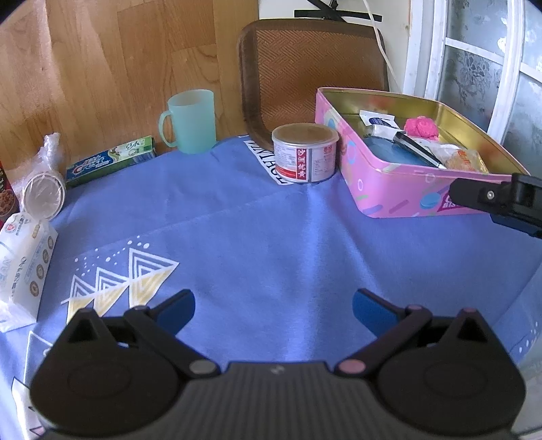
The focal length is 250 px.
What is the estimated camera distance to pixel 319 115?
0.41 metres

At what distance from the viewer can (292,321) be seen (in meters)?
0.19

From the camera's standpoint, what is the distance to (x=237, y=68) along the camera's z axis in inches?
16.36

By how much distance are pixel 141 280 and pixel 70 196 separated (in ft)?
0.97

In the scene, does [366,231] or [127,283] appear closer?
[127,283]

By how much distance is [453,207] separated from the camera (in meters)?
0.25

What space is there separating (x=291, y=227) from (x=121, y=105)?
41.8cm

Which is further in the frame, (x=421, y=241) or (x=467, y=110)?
(x=467, y=110)

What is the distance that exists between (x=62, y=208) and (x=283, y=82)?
18.72 inches

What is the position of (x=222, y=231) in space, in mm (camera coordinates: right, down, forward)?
(-57, -2, 257)

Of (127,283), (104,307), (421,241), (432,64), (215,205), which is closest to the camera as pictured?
(104,307)

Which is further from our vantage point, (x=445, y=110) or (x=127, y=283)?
(x=445, y=110)

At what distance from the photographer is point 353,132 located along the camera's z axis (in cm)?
26.3

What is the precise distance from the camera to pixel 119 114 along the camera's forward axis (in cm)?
38.6

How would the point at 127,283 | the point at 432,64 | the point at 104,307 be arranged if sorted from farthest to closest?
the point at 432,64, the point at 127,283, the point at 104,307

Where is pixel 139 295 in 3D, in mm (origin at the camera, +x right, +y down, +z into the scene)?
(-127, 57, 203)

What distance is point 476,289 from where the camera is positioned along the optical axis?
191 mm

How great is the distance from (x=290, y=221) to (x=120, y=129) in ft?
1.34

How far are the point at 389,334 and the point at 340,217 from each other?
18.8 cm

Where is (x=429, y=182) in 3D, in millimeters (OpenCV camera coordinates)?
(158, -52, 225)

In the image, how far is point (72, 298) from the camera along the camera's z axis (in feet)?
0.64

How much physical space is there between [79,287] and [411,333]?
29.2 centimetres

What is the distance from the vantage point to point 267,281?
0.21m
